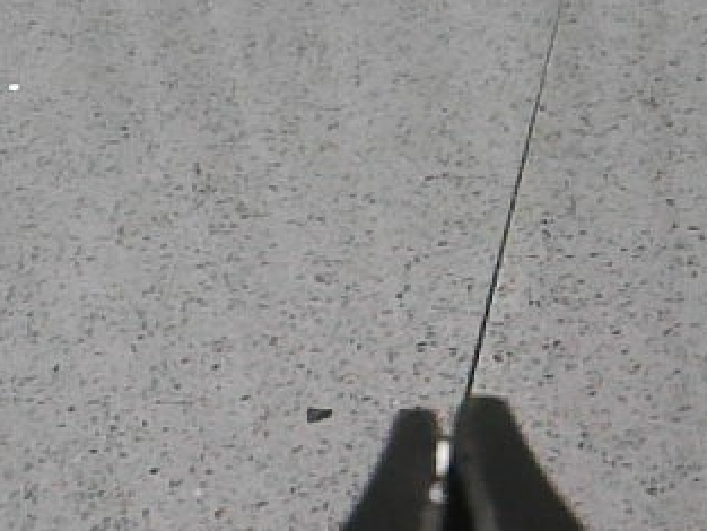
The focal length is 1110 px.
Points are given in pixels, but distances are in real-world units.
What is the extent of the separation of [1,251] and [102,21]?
0.471ft

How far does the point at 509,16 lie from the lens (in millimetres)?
458

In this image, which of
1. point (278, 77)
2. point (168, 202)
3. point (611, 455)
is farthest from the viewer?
point (278, 77)

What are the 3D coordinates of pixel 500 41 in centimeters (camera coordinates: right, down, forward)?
(6.0, -9.2, 44.7)

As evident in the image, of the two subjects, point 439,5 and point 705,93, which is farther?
point 439,5

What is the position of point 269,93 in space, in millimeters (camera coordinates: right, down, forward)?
(-33, -68, 442)

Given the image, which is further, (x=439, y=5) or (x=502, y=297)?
(x=439, y=5)

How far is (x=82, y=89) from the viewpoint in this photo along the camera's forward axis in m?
0.462

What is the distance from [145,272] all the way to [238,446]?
83 mm

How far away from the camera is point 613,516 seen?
0.952 feet

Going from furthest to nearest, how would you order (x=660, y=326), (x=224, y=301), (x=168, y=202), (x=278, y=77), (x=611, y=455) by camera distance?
1. (x=278, y=77)
2. (x=168, y=202)
3. (x=224, y=301)
4. (x=660, y=326)
5. (x=611, y=455)

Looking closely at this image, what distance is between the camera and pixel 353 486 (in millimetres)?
309

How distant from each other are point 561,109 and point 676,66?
5.2cm

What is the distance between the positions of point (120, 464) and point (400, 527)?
0.249m

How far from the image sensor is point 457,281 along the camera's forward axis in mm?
357

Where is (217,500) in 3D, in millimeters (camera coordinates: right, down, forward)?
(-36, 63, 312)

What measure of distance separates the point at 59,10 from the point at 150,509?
278mm

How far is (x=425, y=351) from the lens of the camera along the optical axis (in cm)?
33.9

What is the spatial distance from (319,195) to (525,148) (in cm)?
7.7

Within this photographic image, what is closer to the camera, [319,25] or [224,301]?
[224,301]

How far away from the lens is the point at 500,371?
1.079ft

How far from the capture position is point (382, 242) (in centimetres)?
37.4

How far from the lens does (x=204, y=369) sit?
1.136 ft
